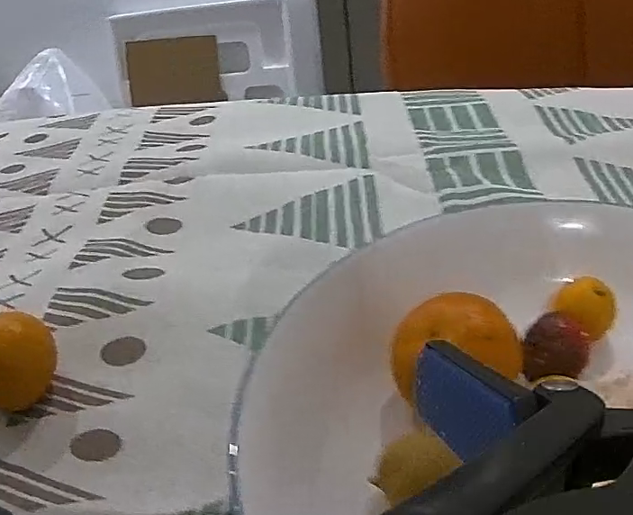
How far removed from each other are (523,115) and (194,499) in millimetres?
321

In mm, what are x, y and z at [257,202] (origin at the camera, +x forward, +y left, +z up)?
(349, 30, 29)

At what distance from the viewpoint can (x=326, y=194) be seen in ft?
1.141

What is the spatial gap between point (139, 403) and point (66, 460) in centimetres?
3.5

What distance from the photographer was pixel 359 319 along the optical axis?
229mm

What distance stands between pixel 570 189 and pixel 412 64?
31.0cm

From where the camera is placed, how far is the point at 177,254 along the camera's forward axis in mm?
312

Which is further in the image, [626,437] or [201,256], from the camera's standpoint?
[201,256]

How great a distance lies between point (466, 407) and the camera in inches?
4.52

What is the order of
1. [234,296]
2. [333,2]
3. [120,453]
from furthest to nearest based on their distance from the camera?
[333,2] > [234,296] > [120,453]

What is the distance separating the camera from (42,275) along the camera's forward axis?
30.0cm

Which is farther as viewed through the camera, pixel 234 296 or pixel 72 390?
pixel 234 296

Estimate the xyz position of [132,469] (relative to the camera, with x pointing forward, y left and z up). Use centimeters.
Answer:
(21.2, 5.9, -7.2)

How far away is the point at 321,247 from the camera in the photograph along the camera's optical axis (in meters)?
0.310

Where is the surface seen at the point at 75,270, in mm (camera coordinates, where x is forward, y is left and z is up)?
(303, 113, -7)

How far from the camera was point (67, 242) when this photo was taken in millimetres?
330

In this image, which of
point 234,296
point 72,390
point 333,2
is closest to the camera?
point 72,390

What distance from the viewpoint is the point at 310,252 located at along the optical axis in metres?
0.307

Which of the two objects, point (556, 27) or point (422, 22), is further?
point (556, 27)

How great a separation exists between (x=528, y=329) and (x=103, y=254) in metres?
0.199

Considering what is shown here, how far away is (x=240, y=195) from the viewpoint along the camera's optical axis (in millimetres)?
356

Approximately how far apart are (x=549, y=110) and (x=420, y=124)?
0.091 meters
